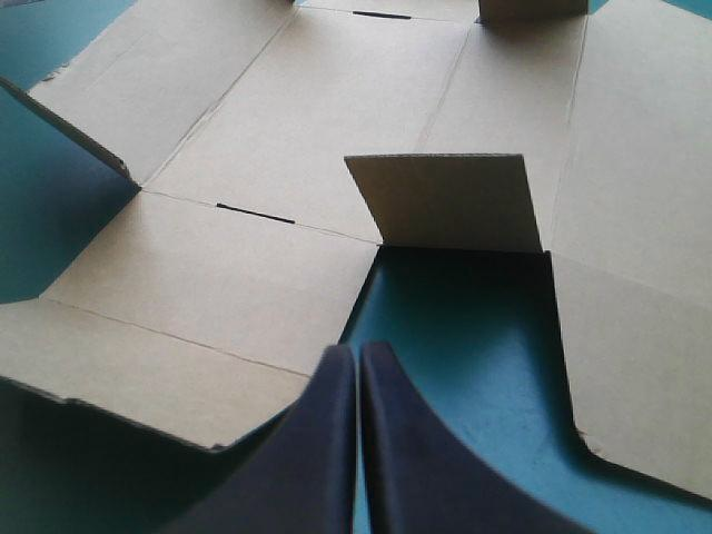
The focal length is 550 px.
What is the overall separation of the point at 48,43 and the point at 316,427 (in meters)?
0.585

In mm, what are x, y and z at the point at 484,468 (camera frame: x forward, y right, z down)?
(70, 17, 29)

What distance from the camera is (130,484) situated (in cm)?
25.1

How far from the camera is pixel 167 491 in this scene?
0.249 meters

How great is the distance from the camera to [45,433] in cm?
26.6

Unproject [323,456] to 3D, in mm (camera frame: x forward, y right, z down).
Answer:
(75, -4, 30)

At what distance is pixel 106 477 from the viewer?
0.252 metres

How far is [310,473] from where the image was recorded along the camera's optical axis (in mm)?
71

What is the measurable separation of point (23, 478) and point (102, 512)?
0.154ft

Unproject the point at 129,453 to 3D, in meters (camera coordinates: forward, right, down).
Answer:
(0.260, -0.104, 0.100)

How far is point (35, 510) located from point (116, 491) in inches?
1.49

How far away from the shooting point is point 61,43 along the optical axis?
542 millimetres

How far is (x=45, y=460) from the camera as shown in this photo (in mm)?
260

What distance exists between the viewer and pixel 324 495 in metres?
0.066

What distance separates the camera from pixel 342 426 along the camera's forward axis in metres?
0.084
